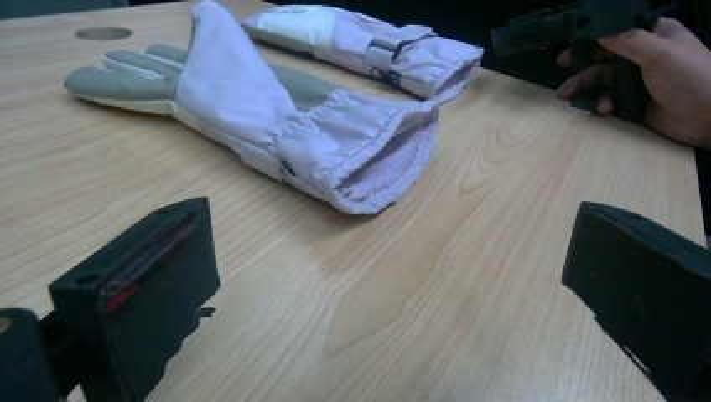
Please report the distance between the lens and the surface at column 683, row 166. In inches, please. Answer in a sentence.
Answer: The camera sees the surface at column 683, row 166 at a depth of 11.0 in.
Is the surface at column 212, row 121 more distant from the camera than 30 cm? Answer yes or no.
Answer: no
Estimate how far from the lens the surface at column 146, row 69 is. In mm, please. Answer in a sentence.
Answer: The distance between the lens and the surface at column 146, row 69 is 245 mm.
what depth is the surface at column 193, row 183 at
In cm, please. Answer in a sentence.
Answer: The surface at column 193, row 183 sits 19.9 cm from the camera.
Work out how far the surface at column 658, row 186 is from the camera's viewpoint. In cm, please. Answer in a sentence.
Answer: The surface at column 658, row 186 has a depth from the camera of 25.3 cm.
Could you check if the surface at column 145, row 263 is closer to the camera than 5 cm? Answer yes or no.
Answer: no
